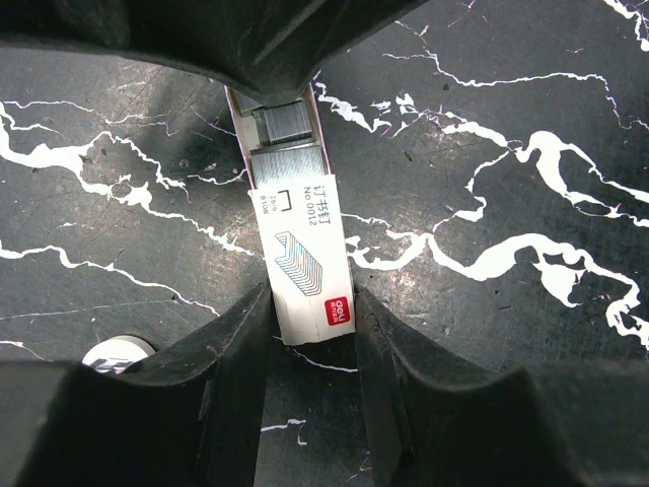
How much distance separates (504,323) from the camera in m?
0.155

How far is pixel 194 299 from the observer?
15.0 centimetres

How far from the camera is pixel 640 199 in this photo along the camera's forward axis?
157 mm

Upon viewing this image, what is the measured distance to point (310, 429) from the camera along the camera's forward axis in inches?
6.00

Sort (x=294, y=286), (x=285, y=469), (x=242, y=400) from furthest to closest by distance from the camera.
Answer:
(x=285, y=469), (x=294, y=286), (x=242, y=400)

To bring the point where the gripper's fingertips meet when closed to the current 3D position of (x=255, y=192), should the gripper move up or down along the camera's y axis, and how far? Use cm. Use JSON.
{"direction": "up", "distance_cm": 3.7}

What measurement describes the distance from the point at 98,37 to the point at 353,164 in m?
0.100

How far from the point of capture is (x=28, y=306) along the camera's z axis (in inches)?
5.83

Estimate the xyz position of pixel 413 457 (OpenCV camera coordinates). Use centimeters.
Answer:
(1.6, 3.4, 6.4)

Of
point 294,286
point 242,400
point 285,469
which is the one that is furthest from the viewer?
point 285,469

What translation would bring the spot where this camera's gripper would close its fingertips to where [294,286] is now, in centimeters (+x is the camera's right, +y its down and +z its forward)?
(-0.6, -0.6, -1.8)

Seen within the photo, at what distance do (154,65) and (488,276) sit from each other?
0.151m

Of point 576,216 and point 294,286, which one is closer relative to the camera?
point 294,286

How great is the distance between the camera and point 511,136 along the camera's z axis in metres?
0.155

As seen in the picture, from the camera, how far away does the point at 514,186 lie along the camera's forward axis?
0.155 metres

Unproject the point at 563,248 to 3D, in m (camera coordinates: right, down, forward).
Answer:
(0.097, 0.001, 0.156)

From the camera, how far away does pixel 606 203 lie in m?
0.156

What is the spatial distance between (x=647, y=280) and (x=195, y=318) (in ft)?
0.587

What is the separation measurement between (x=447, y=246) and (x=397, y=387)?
0.313ft

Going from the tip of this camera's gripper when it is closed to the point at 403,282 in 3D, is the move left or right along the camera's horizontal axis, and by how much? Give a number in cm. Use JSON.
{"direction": "right", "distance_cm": 3.5}

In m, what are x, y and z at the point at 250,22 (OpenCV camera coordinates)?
(-0.015, -0.051, 0.091)

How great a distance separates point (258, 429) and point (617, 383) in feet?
0.327

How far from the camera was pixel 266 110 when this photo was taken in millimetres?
142

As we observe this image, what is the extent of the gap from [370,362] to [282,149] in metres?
0.079

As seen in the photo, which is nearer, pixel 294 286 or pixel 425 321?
pixel 294 286

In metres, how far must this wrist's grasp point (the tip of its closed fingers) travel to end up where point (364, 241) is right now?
0.029

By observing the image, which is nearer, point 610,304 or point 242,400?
point 242,400
